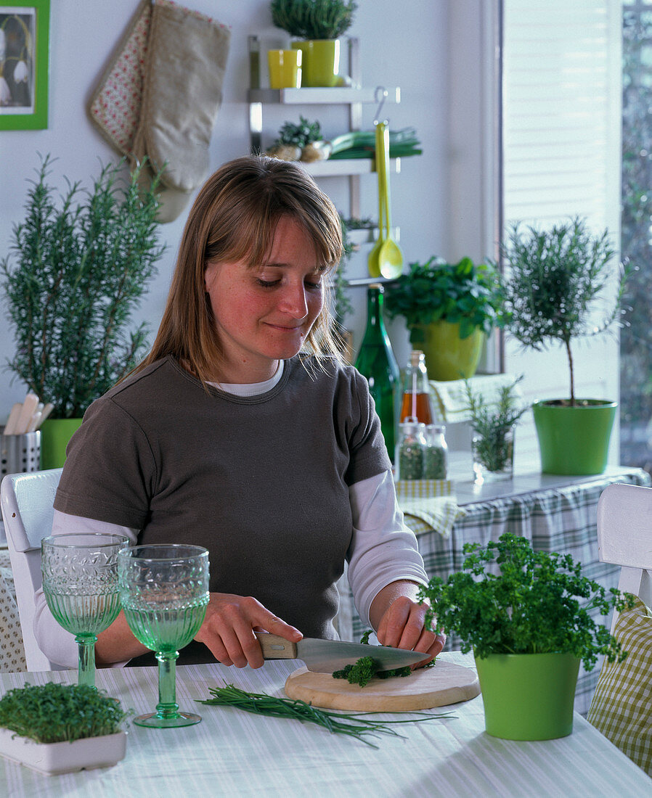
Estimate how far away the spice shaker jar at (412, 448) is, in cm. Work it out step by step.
Opposite edges: (413, 417), (409, 480)
Real size ~ 14.2 cm
Apparent size = sqrt((413 - 409)**2 + (480 - 417)**2) = 63 px
Focal length ~ 1900 px
Depth = focal length * real size / apparent size = 1900 * 14.2 / 63 = 428.3 cm
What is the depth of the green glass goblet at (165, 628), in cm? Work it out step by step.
Opposite edges: (163, 544), (171, 728)
Real size ~ 17.3 cm
Apparent size = sqrt((171 - 163)**2 + (728 - 544)**2) = 184 px
Depth = focal length * real size / apparent size = 1900 * 17.3 / 184 = 178.6 cm
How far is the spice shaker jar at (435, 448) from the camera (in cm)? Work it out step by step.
Opposite edges: (435, 424), (435, 479)
Real size ~ 12.5 cm
Apparent size = 479 - 424 = 55 px
Depth = focal length * real size / apparent size = 1900 * 12.5 / 55 = 431.8 cm
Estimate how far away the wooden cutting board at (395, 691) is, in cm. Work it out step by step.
Opposite edges: (286, 694), (479, 682)
Real size ~ 19.9 cm
Apparent size = sqrt((479 - 286)**2 + (694 - 682)**2) = 193 px
Depth = focal length * real size / apparent size = 1900 * 19.9 / 193 = 195.9 cm
